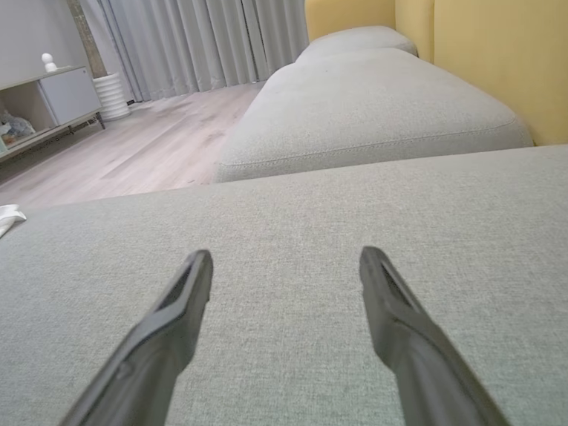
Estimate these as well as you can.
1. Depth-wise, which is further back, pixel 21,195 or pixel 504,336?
Pixel 21,195 is the more distant one.
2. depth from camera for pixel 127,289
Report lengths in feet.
Approximately 0.9 feet.
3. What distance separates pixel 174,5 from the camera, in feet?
Somewhere near 11.6 feet.
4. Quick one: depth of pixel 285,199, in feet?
1.2 feet from the camera.
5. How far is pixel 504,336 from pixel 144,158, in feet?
~6.9 feet
